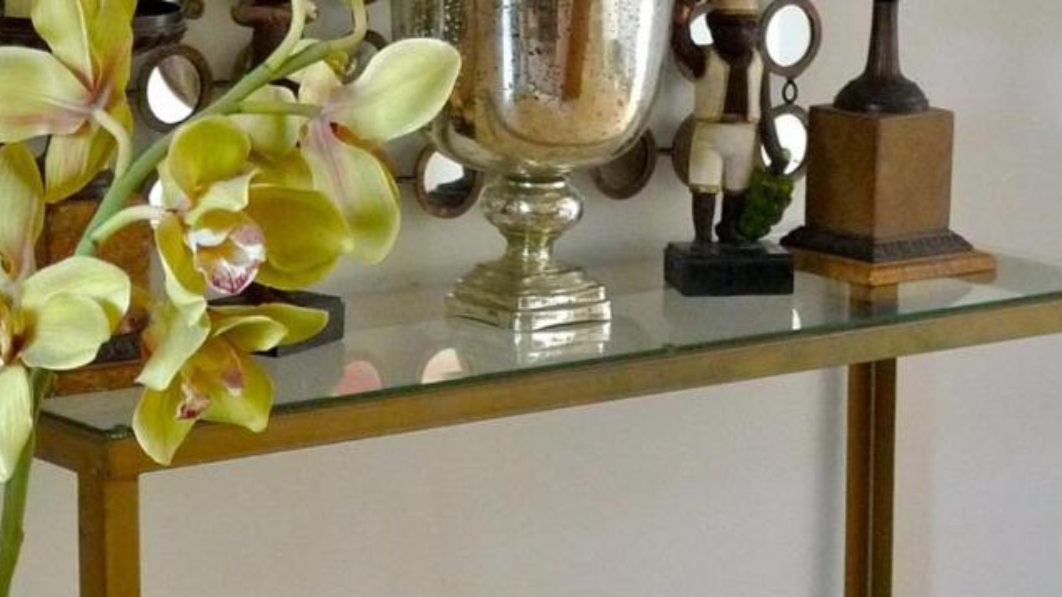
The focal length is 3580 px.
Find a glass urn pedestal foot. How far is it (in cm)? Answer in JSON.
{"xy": [531, 264], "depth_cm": 260.7}
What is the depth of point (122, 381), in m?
2.398
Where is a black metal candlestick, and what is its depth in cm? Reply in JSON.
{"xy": [886, 0], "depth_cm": 270.6}
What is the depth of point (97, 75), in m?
1.792
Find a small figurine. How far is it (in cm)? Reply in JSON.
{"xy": [731, 140], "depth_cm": 268.5}
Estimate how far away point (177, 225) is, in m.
1.739
